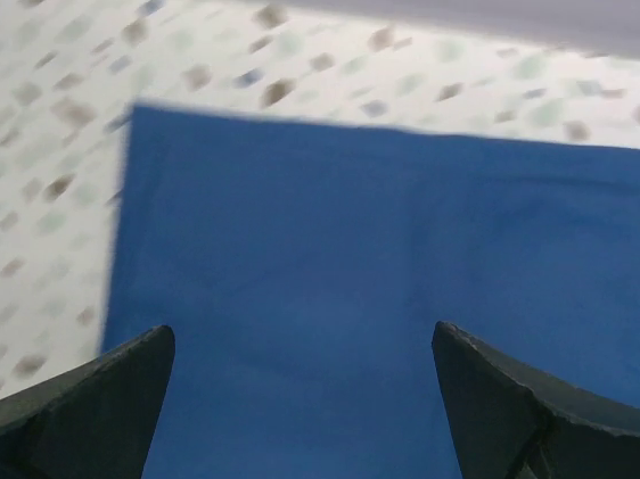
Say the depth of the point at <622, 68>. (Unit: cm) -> 39.0
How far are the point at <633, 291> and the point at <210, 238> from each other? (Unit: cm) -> 31.0
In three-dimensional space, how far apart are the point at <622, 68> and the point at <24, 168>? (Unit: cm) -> 50.3
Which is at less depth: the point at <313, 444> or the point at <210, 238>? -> point at <313, 444>
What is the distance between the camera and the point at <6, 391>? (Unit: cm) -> 31.1
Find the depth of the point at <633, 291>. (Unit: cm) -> 30.6
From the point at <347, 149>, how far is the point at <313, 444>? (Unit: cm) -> 21.9
